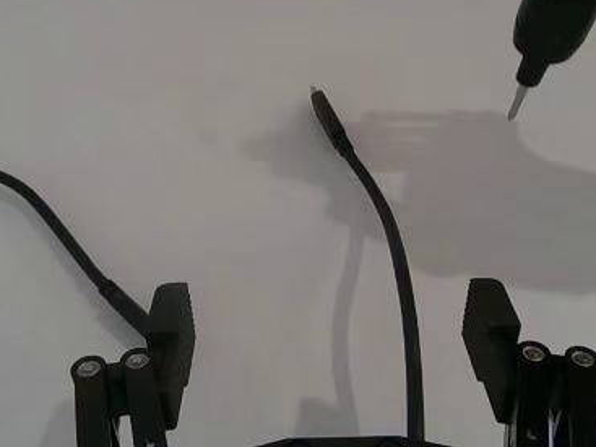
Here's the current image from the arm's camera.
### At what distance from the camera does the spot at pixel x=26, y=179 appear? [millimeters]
About 270 mm.

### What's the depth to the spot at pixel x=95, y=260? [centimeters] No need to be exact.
About 24 cm.

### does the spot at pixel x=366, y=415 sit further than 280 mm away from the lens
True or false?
False.

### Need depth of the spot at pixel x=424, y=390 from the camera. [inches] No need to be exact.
About 9 in.

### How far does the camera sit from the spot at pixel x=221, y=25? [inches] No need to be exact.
About 14 in.

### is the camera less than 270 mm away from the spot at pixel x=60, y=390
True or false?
True.

